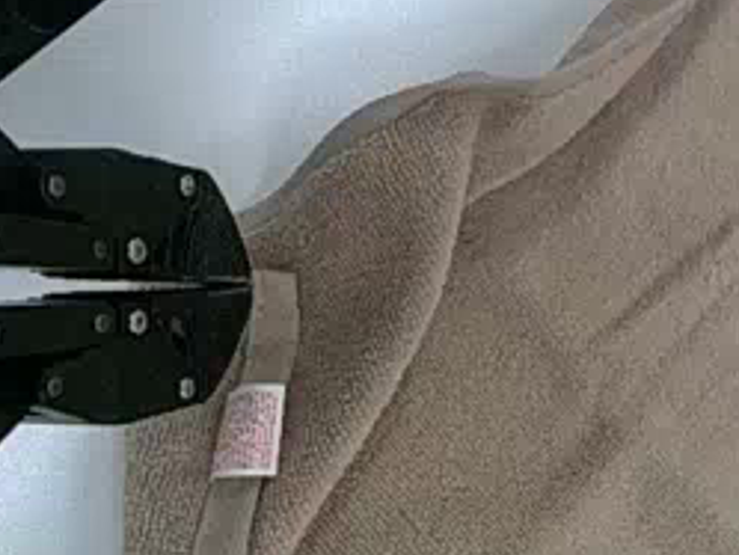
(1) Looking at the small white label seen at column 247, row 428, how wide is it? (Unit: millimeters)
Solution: 18 mm
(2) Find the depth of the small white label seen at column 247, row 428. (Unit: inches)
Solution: 7.6 in
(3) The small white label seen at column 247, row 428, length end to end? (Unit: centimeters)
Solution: 2.7 cm
